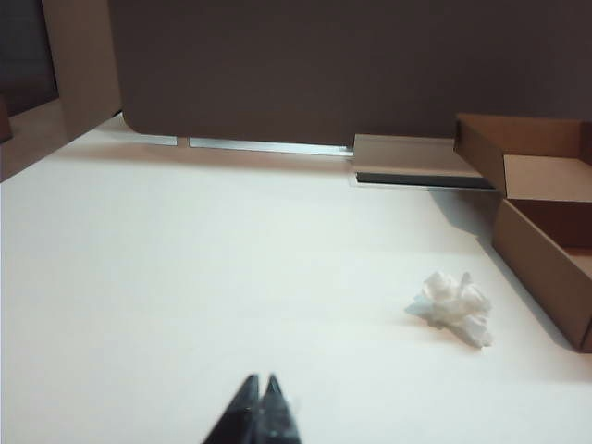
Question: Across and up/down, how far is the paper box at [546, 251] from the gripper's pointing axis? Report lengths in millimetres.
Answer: Move the gripper 236 millimetres to the right and 138 millimetres down.

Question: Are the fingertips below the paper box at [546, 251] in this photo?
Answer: Yes.

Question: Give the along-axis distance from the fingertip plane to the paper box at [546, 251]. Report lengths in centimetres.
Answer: It's 27.5 centimetres.

